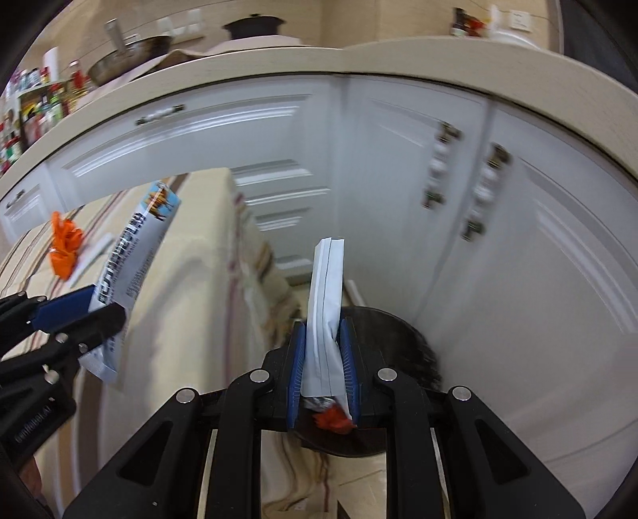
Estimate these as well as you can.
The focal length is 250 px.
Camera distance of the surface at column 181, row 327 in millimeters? 152 mm.
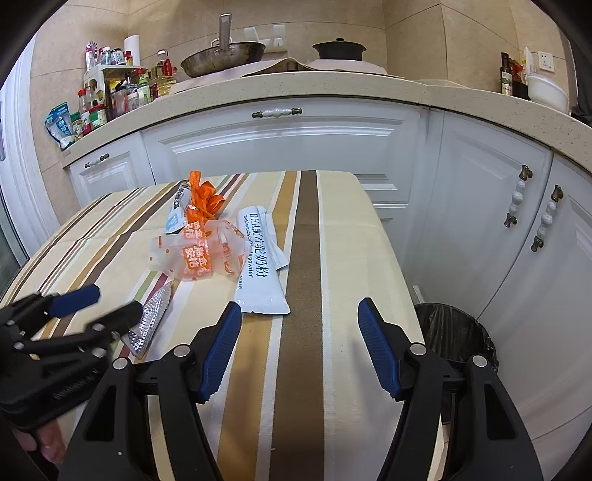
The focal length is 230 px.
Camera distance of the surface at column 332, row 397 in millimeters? 116 mm.
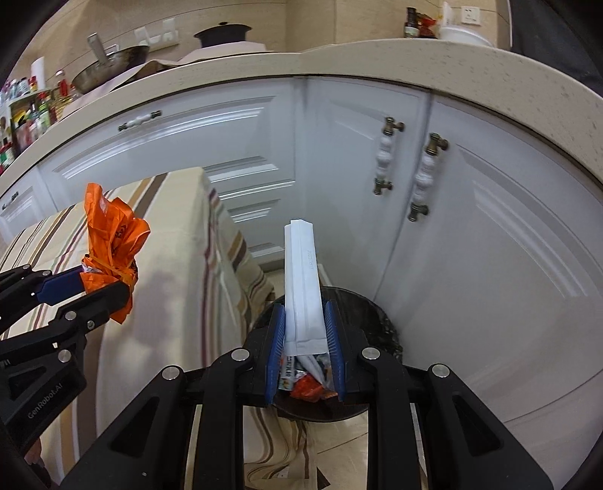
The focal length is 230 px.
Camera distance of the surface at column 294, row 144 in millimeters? 589 mm.
